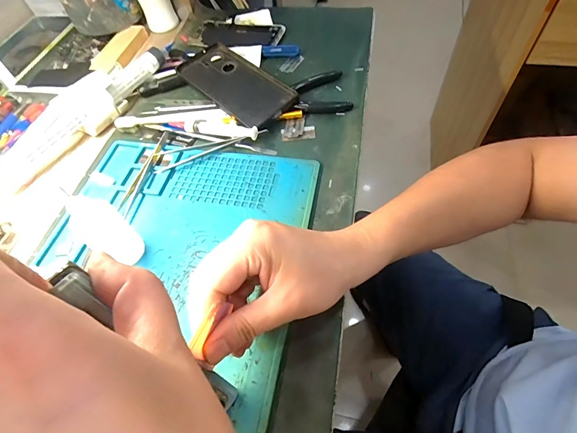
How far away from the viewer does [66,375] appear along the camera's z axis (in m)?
0.080

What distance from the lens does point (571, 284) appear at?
933 mm

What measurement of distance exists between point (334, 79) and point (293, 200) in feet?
0.637

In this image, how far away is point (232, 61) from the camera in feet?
1.462

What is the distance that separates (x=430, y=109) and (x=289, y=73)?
1393 mm

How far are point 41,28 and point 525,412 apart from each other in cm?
87.1

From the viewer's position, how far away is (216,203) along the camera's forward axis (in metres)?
0.338

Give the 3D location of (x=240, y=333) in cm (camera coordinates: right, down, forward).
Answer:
(-3.0, 7.3, 20.6)

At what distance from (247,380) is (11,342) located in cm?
19.1

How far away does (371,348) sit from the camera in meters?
0.930

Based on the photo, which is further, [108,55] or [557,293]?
[557,293]

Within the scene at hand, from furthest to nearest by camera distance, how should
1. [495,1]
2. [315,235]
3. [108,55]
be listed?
[495,1] → [108,55] → [315,235]

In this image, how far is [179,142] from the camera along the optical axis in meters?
0.391

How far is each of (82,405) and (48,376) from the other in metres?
0.010

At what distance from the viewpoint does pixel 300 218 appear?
0.317 meters

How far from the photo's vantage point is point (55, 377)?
3.10 inches

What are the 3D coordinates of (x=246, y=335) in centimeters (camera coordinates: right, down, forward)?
(-2.6, 7.4, 20.7)

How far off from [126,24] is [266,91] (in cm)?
29.6

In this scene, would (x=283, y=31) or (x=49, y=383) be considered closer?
(x=49, y=383)

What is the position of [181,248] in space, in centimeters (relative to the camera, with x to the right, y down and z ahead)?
(-10.0, 2.9, 31.1)

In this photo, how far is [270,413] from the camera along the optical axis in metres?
0.231

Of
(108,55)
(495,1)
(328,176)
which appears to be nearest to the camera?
(328,176)
